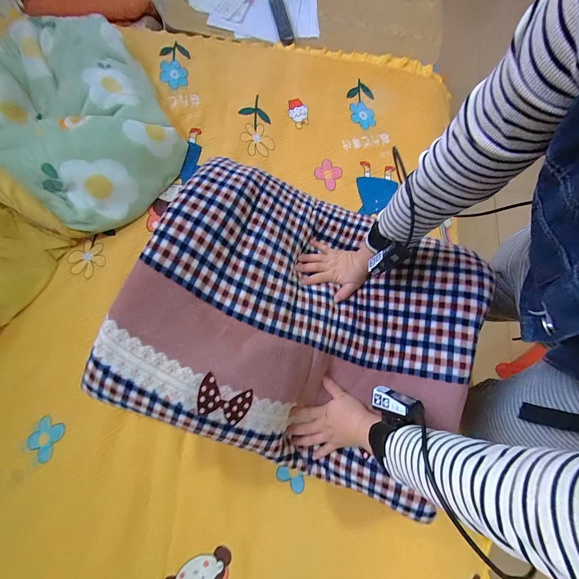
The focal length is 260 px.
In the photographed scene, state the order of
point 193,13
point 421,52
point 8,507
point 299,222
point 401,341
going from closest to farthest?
point 401,341 < point 299,222 < point 8,507 < point 193,13 < point 421,52

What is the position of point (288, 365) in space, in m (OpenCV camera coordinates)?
(-0.002, 0.125, 0.424)

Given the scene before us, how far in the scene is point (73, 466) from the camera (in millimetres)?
579

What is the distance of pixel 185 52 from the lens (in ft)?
2.549

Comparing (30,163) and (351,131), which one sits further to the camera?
(351,131)

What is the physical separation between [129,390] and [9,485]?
52.3cm

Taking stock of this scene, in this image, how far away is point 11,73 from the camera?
66.7cm

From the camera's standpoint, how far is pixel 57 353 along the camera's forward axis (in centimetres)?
61.0

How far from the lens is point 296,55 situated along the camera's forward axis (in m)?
0.809

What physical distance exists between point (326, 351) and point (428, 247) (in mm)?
284

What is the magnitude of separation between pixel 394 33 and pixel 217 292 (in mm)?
1164

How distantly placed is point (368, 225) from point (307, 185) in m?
0.279

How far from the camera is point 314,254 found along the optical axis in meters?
0.522

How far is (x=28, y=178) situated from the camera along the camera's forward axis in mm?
578

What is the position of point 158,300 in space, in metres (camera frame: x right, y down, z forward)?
(-0.196, 0.016, 0.382)

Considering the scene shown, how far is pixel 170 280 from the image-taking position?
0.384 metres

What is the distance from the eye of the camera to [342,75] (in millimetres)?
818

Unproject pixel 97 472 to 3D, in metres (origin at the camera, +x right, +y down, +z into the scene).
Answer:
(-0.435, 0.413, 0.580)

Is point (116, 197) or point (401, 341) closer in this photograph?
point (401, 341)

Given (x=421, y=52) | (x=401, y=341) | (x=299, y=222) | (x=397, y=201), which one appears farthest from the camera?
(x=421, y=52)

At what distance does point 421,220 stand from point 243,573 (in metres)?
0.804

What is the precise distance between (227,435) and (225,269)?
0.858ft

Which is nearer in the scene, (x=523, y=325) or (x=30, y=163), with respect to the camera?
(x=523, y=325)
